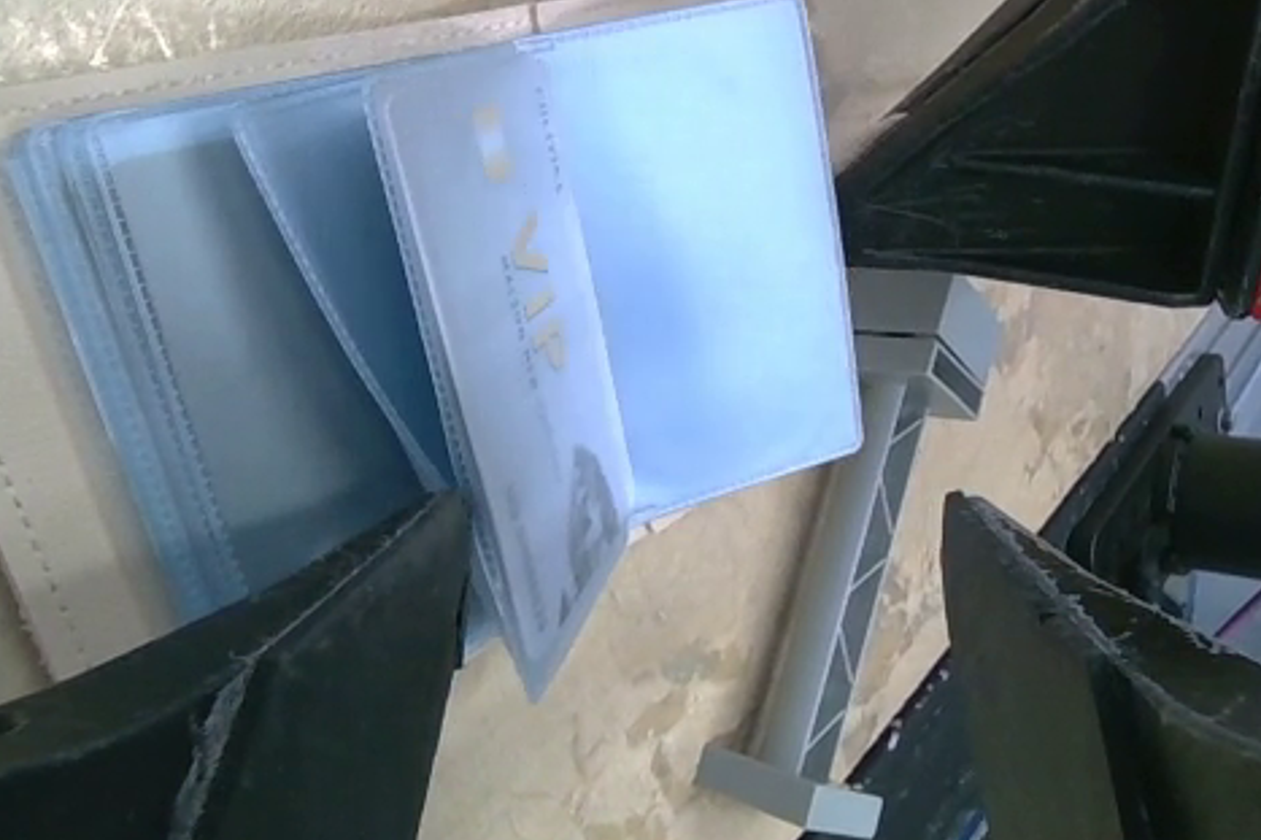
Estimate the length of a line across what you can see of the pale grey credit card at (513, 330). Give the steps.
Physical size: about 9.1 cm
Edge pixels: (445, 57), (585, 617)
Size in the image = sqrt((585 - 445)^2 + (617 - 57)^2) = 577 px
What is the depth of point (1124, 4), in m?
0.180
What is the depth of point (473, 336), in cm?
14.8
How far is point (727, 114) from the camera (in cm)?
19.4
